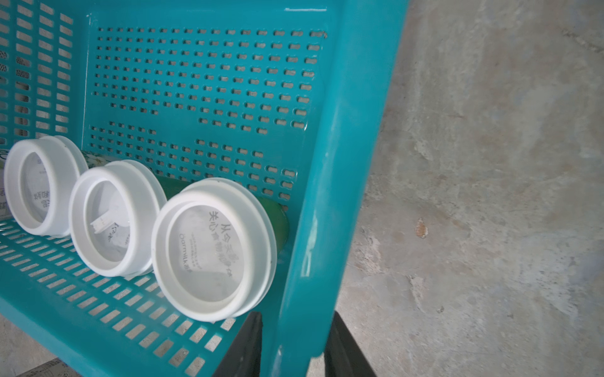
I need the offset from my fingertips to the yogurt cup at column 219, row 236 along my own left/right, up/down and forward/back axes. (Unit: centimeters)
left: 4.3cm, up: 1.5cm, forward: 3.6cm

I need the offset from my fingertips to the teal basket at column 237, row 90 along my own left/right, up/down and forward/back axes. (Unit: centimeters)
left: 5.3cm, up: 8.3cm, forward: 15.3cm

